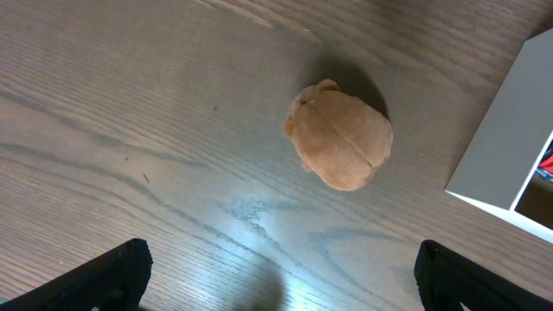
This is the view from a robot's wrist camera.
how far apart the brown plush toy at x=337, y=130 and the box at x=511, y=139
(Unit: millimetres) No need to be exact. Answer: 155 millimetres
Does a 200 millimetres opening suffice to grasp the brown plush toy across its width? Return a boolean. Answer: true
What distance is the brown plush toy from the camera at? (Unit: millimetres) No need to be exact. Answer: 248 millimetres
Say the depth of the box. (Unit: millimetres) No need to be exact. Answer: 246 millimetres
